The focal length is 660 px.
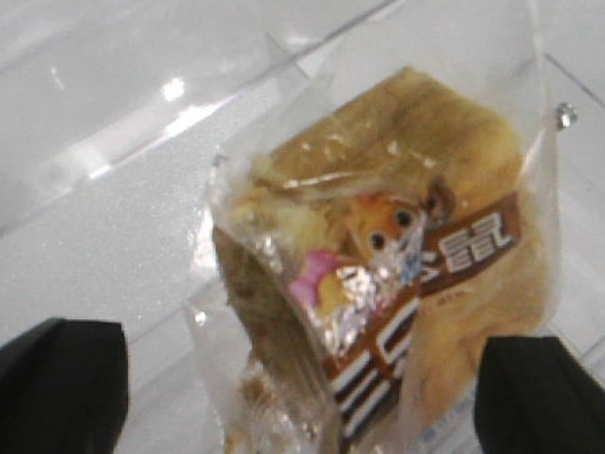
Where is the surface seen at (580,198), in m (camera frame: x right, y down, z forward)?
(0.139, -0.014, 0.330)

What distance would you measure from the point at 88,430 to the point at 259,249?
48 mm

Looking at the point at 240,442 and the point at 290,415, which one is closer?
the point at 290,415

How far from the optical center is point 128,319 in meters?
0.298

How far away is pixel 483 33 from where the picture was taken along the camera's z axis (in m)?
0.375

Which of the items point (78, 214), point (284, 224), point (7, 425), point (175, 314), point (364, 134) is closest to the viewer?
point (7, 425)

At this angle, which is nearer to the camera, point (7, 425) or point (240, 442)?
point (7, 425)

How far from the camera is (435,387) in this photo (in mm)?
150

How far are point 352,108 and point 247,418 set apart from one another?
0.262ft

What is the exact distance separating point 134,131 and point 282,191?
0.228 metres

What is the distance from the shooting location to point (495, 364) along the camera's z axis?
0.105 m

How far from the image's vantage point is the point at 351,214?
0.127m

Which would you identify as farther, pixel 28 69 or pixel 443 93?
pixel 28 69

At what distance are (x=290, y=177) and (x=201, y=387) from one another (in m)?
0.168

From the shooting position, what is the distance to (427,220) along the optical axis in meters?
0.135

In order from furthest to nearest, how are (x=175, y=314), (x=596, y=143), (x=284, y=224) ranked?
(x=596, y=143) > (x=175, y=314) > (x=284, y=224)

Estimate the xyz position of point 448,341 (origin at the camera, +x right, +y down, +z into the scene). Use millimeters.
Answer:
(32, 25, 147)

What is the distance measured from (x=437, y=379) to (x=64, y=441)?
3.55 inches

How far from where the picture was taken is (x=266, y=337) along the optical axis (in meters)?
0.141

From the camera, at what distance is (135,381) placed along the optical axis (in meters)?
0.285

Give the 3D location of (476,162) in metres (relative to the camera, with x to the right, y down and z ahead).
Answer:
(0.037, -0.014, 0.141)

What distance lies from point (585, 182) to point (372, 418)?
242 mm

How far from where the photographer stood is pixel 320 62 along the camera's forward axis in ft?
1.193
